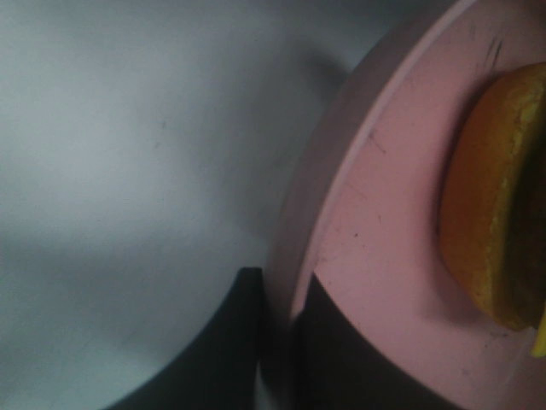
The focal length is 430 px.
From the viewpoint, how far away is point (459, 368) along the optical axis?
0.564 ft

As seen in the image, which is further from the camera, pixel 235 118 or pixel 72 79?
pixel 235 118

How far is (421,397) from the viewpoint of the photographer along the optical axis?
6.2cm

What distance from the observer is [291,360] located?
0.096 m

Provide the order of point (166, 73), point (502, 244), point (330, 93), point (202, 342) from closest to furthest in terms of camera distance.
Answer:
point (202, 342)
point (502, 244)
point (166, 73)
point (330, 93)

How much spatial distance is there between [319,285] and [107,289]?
0.481 ft

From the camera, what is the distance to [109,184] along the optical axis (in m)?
0.197

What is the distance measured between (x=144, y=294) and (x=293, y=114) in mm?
131

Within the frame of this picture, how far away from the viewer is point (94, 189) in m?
0.194

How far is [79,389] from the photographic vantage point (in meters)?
0.222

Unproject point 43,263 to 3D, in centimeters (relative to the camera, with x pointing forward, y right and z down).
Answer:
(19.0, -10.1, 3.3)

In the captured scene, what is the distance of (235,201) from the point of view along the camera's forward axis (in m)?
0.246

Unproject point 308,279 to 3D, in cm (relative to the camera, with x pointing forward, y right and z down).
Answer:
(9.6, 0.8, 2.0)

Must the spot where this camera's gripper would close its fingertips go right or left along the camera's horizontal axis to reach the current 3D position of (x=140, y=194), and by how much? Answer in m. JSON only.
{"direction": "left", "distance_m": 0.065}

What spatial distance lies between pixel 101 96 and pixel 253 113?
0.265 ft

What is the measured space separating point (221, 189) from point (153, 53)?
0.080 meters

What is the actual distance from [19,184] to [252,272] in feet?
0.386

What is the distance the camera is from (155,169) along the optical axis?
0.687 ft

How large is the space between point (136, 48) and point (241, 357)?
15.3cm

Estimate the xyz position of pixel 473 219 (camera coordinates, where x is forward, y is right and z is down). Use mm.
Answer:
(148, 69, 11)

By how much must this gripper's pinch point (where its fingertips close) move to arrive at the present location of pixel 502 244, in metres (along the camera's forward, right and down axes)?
(0.023, 0.077, -0.013)

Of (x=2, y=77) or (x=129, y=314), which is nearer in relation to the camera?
(x=2, y=77)

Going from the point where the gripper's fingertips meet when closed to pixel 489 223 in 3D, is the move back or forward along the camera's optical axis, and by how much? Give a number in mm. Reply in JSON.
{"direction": "forward", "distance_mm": 23}

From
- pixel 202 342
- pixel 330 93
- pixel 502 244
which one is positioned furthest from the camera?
pixel 330 93

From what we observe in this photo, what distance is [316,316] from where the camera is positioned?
0.089m

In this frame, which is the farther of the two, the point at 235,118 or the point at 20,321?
the point at 235,118

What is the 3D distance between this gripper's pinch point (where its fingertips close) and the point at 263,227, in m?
0.146
